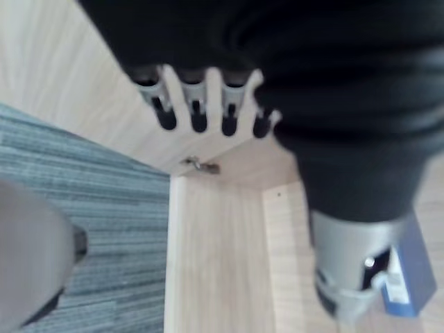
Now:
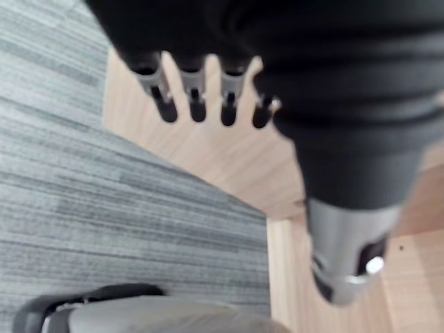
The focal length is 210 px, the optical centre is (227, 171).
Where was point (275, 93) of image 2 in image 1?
on the gripper
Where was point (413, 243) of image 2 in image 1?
[286, 190]
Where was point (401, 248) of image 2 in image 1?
[278, 194]
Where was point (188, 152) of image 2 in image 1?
[65, 117]
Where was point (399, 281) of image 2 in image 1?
[275, 218]
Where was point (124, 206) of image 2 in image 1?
[9, 168]
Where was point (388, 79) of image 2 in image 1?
on the gripper
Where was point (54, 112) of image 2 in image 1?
out of view
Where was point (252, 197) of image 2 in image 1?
[145, 157]
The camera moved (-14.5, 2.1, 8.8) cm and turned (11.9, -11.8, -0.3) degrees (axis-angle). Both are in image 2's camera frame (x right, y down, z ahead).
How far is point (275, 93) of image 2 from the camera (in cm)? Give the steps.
In image 1: it moves with the camera, so can't triangulate
Estimated depth ≈ 5.2 cm
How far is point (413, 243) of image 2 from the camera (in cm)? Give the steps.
In image 1: (286, 190)
Lens distortion: small
With the camera's turn undone = (286, 190) rotated by (-11.9, 11.8, 0.3) degrees = (340, 240)
Disparity in x = 340 - 413 = -73 px
Pixels from centre = 340 - 227 = 113 px
Depth = (focal length * move right - pixels from centre * move ahead) / disparity = (210 * (-14.5) - 113 * 8.8) / (-73) = (-3045 - 994.4) / (-73) = -4039.4 / (-73) = 55.3 cm
